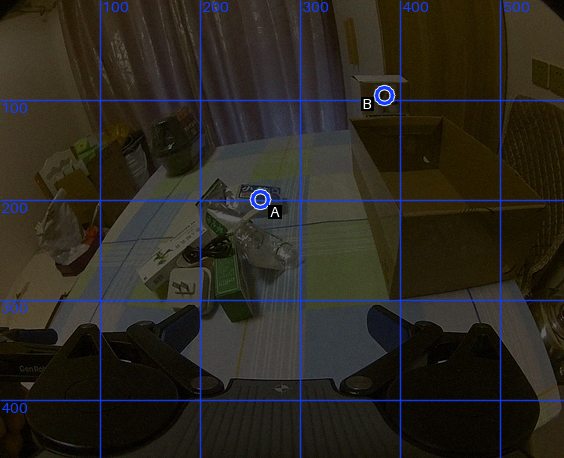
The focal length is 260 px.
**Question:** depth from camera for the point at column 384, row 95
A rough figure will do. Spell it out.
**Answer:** twenty-one inches

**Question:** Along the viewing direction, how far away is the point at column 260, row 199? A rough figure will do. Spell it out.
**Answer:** eighteen inches

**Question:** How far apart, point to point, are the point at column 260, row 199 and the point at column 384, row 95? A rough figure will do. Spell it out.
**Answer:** sixteen inches

